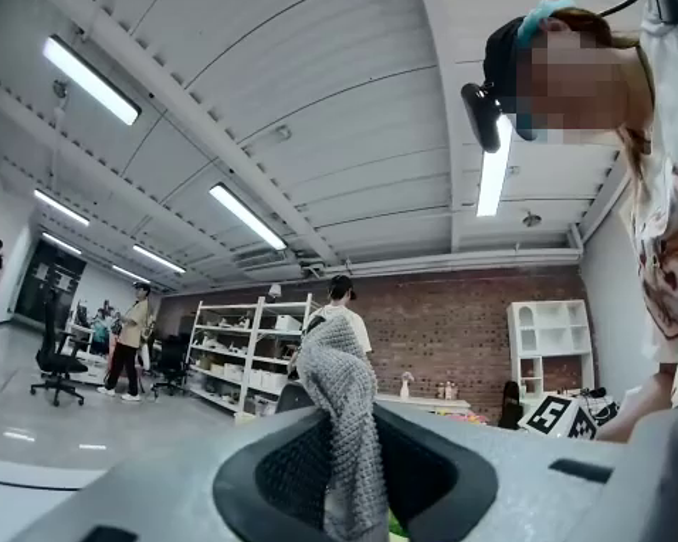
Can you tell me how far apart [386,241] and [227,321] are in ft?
11.972

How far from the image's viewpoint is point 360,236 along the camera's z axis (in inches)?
131.38

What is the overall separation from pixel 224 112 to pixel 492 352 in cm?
413.3

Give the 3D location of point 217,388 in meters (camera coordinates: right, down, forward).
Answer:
(-2.424, 2.243, 3.531)

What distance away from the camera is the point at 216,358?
376.6 centimetres

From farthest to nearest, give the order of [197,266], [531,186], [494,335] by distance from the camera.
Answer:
[197,266] → [494,335] → [531,186]

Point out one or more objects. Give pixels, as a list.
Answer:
- grey knitted cloth (339, 420)

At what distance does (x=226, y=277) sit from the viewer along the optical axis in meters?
5.263

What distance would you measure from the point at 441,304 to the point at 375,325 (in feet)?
3.516

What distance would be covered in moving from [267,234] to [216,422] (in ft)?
9.471

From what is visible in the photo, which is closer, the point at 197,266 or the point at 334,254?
the point at 334,254

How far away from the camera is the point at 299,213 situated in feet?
9.916

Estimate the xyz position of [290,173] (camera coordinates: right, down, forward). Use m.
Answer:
(-0.568, -1.141, 2.418)

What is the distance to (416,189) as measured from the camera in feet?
7.769

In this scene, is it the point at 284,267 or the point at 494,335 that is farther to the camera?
the point at 284,267

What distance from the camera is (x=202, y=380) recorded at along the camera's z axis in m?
3.690

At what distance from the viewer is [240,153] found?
209.6 cm

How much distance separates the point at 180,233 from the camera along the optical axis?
3.745 metres
